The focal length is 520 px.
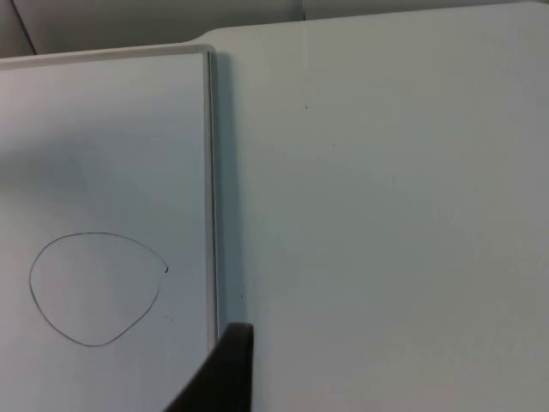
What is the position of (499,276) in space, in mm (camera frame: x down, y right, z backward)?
(47, 188, -439)

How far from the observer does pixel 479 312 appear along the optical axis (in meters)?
0.419

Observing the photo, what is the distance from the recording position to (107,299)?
17.35 inches

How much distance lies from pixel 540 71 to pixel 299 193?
33.7 centimetres

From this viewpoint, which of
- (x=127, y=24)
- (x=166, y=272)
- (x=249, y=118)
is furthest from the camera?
(x=127, y=24)

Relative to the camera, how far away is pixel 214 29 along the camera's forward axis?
2.503ft

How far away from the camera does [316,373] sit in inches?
15.53

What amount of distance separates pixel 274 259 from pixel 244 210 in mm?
66

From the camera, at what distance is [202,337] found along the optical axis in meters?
0.415

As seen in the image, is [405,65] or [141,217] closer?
[141,217]

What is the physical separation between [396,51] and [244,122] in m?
0.223

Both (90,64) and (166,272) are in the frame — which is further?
(90,64)

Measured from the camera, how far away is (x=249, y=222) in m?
0.494

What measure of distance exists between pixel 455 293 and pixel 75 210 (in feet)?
1.167

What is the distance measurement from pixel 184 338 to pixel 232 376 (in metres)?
0.337

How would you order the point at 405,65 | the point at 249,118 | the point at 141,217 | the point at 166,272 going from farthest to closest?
the point at 405,65, the point at 249,118, the point at 141,217, the point at 166,272

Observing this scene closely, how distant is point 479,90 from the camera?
60.0cm

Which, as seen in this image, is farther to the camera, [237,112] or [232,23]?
[232,23]

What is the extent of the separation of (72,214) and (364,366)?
1.006 ft

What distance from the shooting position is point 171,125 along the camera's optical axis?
22.98 inches

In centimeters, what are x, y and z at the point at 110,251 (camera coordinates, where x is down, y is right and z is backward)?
(2.7, -14.8, -47.4)

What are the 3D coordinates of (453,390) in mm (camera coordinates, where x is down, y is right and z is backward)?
(122, 129, -380)

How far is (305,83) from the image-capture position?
62.9 cm
